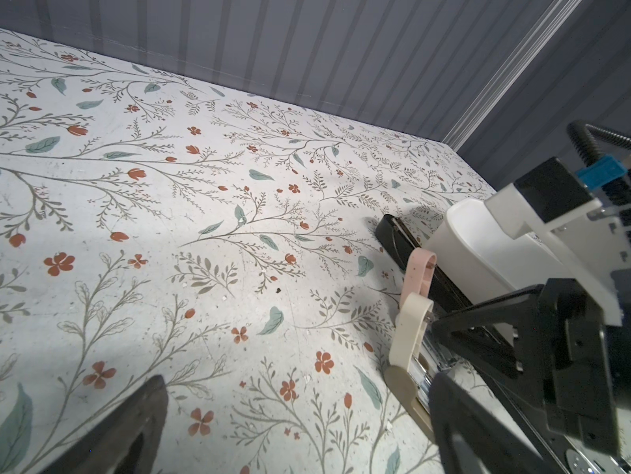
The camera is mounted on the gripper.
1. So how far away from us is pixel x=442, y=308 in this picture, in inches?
Approximately 12 in
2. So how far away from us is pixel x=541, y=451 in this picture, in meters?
Approximately 0.24 m
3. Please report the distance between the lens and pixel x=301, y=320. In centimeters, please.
Approximately 22 cm
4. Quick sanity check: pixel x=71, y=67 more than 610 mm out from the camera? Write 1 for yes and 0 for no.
0
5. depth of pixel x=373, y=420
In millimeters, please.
Approximately 197 mm
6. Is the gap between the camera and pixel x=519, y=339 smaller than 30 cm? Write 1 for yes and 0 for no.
1
